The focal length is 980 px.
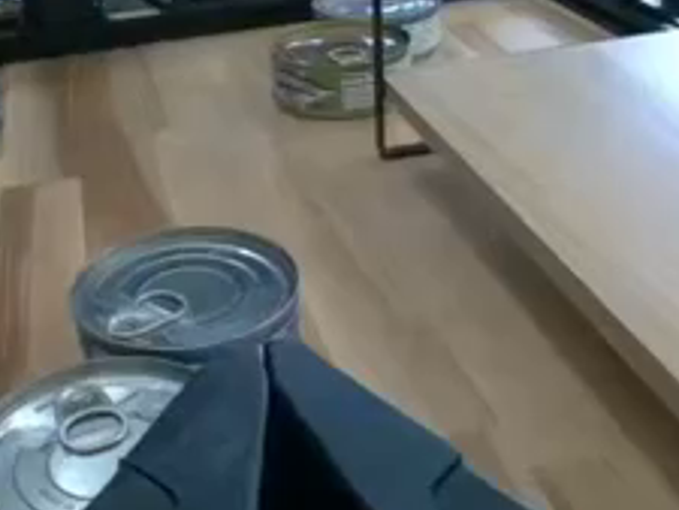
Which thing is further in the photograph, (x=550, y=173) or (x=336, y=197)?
(x=336, y=197)

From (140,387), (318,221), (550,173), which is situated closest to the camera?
(140,387)

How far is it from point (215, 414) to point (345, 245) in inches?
14.42

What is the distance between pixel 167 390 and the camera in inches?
12.17

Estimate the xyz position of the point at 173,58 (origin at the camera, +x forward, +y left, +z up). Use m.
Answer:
(0.691, 0.120, 0.141)

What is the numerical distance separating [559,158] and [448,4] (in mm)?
377

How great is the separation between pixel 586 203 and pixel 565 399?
3.00 inches

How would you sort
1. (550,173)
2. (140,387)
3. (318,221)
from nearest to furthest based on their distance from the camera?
1. (140,387)
2. (550,173)
3. (318,221)

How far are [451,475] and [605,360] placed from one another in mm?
310

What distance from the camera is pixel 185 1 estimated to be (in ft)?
2.406

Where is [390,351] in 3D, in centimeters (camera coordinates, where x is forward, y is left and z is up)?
(38.1, -1.8, -3.6)

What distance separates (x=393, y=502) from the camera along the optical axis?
71 millimetres

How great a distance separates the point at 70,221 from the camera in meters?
0.476

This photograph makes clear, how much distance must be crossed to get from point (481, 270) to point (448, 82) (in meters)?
0.114

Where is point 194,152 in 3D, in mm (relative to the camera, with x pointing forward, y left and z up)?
(546, 82, 58)

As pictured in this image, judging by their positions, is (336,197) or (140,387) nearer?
(140,387)

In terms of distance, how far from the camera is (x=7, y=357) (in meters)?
0.377

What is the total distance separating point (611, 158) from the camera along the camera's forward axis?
41.7 centimetres

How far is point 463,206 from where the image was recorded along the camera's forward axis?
47.9 cm

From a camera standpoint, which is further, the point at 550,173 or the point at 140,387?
the point at 550,173

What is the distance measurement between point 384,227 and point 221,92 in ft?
0.687

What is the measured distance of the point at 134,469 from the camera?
0.239 feet

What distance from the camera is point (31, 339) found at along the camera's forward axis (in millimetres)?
387
